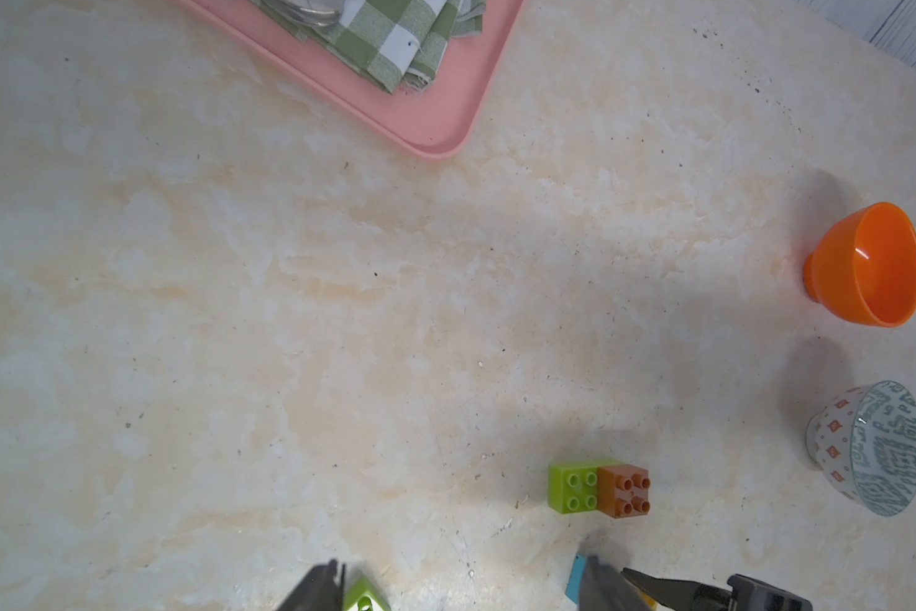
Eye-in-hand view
left or right of the gripper, the square lime-green brick located at (570, 476)?
Right.
Determine if the end effector, advanced 400 millimeters along its pointing direction, would still be short of the square lime-green brick located at (570, 476). (Y/N)
N.
